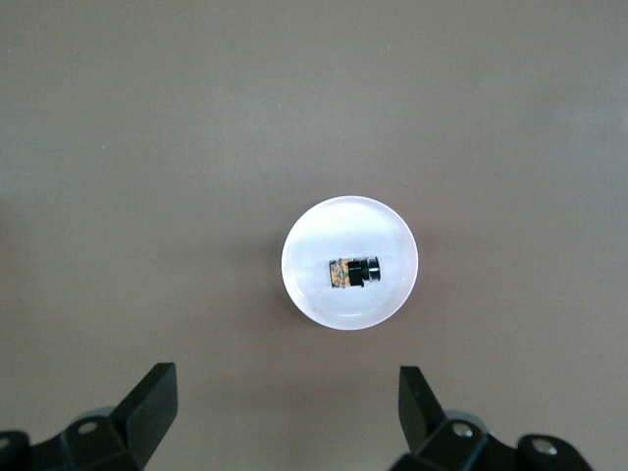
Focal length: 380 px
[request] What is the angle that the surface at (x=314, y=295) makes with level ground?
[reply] 6 deg
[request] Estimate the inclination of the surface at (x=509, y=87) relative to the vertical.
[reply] 90 deg
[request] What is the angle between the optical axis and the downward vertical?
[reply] 8 deg
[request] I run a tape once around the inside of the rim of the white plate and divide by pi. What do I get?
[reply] 17 cm
